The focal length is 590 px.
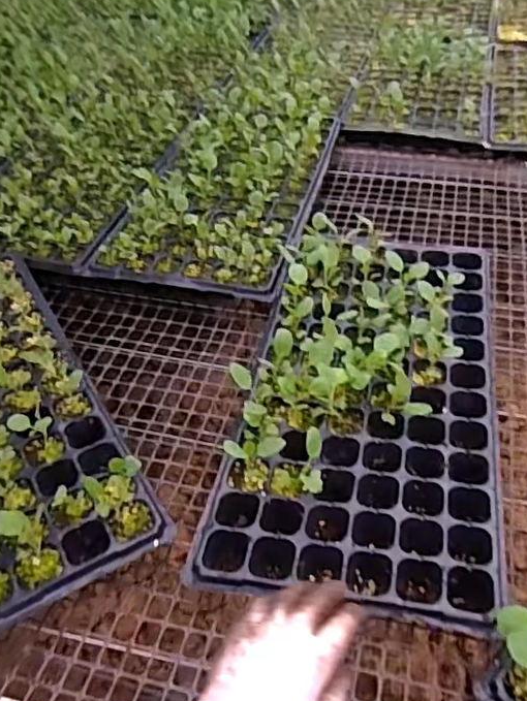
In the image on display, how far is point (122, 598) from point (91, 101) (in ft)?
3.061

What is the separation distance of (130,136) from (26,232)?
0.304 metres

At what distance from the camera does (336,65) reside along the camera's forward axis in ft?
4.082

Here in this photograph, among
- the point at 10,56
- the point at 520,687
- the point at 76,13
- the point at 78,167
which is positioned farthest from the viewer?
the point at 76,13

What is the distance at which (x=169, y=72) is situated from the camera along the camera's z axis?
4.092ft

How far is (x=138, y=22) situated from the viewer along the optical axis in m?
1.413

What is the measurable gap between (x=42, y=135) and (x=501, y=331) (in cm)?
92.1

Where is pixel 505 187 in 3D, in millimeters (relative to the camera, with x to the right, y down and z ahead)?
(409, -274, 989)

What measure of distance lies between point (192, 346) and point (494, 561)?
1.488 ft

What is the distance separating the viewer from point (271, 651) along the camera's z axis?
0.388 metres

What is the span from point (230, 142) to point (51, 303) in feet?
1.391

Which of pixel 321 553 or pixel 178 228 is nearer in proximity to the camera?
pixel 321 553

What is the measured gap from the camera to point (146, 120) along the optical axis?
1.103 meters

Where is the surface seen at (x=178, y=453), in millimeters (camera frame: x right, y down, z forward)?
(-95, 117, 657)

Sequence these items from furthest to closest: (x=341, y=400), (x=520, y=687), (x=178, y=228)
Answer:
(x=178, y=228)
(x=341, y=400)
(x=520, y=687)

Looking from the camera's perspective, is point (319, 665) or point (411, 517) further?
point (411, 517)

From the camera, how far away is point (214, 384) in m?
0.728

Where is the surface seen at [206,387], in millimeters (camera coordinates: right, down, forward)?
(-70, 47, 726)

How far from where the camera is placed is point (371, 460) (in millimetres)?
602

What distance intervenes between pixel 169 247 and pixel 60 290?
166 millimetres

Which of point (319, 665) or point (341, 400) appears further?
point (341, 400)

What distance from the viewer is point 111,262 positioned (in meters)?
0.836

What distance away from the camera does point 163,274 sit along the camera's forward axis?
82.8 cm
